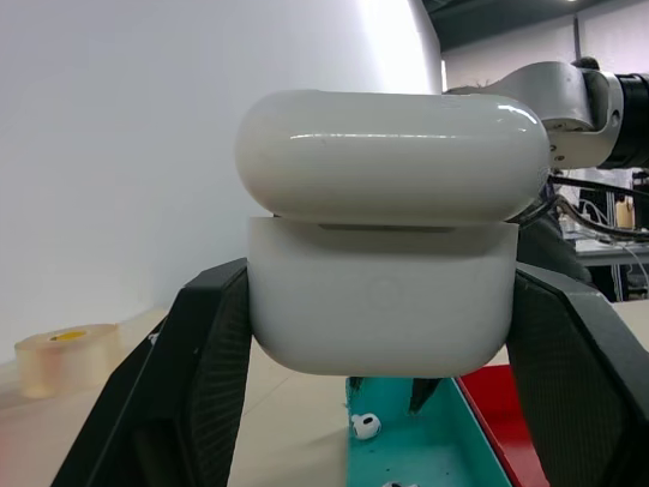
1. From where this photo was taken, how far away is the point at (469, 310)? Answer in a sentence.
The point at (469, 310) sits 0.085 meters from the camera.
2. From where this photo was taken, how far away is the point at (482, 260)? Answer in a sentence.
The point at (482, 260) sits 0.084 meters from the camera.
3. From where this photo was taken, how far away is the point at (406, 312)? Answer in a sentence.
The point at (406, 312) sits 0.086 meters from the camera.
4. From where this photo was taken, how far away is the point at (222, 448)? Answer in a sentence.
The point at (222, 448) sits 0.073 meters from the camera.
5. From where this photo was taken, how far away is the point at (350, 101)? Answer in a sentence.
The point at (350, 101) sits 0.075 meters from the camera.
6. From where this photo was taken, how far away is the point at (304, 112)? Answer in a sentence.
The point at (304, 112) sits 0.074 meters from the camera.
